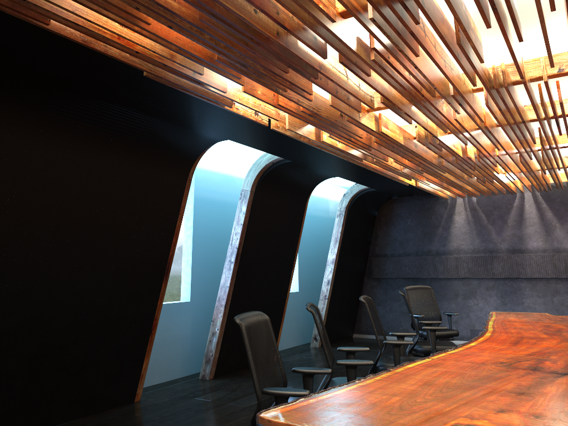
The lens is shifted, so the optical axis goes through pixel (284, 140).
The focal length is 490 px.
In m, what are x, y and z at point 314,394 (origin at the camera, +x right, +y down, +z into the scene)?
(0.18, 1.48, 2.83)

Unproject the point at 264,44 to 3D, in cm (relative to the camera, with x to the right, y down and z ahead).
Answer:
(-12, -60, 308)

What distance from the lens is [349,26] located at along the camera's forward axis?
3195 millimetres

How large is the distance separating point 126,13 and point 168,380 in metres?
5.94

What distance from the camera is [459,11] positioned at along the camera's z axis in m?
2.83

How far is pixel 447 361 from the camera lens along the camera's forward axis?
3742mm

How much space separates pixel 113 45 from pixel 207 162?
209 inches

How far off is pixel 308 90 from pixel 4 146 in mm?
2678

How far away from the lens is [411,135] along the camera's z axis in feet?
19.8

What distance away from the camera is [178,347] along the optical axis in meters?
7.15

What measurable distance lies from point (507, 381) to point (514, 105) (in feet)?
7.65

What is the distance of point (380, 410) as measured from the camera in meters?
2.50

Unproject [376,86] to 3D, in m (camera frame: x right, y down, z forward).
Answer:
(0.74, -0.43, 3.91)

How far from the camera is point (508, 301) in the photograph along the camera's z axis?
9499 millimetres

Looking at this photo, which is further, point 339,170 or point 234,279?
point 339,170

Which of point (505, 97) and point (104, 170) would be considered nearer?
point (505, 97)

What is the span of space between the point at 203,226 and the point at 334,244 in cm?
311

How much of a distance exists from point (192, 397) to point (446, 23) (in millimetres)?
5278

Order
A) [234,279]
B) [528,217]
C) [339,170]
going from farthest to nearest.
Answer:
[528,217]
[339,170]
[234,279]

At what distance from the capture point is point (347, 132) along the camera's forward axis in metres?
5.21

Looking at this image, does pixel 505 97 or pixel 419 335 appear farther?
pixel 419 335

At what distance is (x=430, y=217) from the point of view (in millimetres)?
10632

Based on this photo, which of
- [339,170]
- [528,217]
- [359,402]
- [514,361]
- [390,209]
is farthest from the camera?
[390,209]
